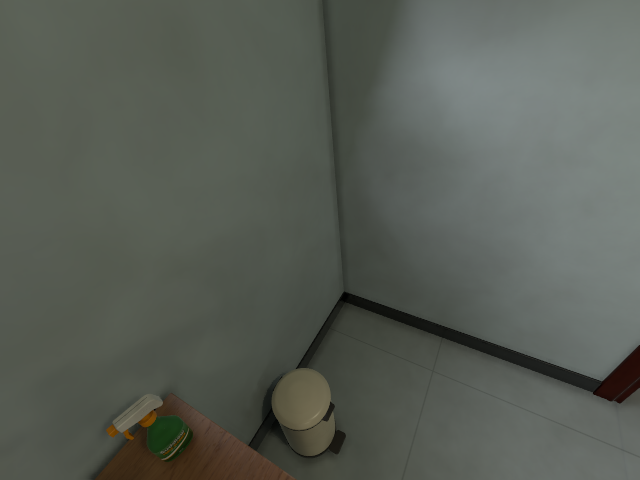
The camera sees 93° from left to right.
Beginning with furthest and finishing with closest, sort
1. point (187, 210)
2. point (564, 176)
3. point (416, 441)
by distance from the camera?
1. point (416, 441)
2. point (564, 176)
3. point (187, 210)

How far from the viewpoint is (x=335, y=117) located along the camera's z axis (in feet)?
4.30

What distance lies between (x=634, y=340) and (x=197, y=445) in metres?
1.67

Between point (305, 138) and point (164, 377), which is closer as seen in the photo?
point (164, 377)

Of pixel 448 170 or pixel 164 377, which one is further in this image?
pixel 448 170

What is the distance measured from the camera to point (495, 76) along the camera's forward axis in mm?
959

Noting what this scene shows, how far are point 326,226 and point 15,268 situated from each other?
3.870 ft

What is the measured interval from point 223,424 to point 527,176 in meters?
1.45

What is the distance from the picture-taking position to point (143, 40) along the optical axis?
602mm

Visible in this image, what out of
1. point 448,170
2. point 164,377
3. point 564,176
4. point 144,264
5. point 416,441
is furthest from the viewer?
point 416,441

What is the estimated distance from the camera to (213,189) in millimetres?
849

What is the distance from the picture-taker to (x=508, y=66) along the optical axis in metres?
0.93

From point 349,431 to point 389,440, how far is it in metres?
0.19

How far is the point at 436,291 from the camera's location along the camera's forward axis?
5.346 ft

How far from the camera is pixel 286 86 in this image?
3.326ft

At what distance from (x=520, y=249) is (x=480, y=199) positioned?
0.912 ft

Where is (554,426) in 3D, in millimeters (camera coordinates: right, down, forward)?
(1087, 864, 1414)

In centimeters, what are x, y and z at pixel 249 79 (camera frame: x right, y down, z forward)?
(-20.0, -45.5, 86.6)

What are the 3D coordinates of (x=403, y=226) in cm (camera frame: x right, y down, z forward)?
(40.5, -6.5, 148.0)

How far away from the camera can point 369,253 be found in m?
1.71

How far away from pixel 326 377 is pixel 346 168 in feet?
3.73

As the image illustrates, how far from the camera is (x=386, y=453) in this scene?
1398 mm

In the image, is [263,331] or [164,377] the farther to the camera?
[263,331]
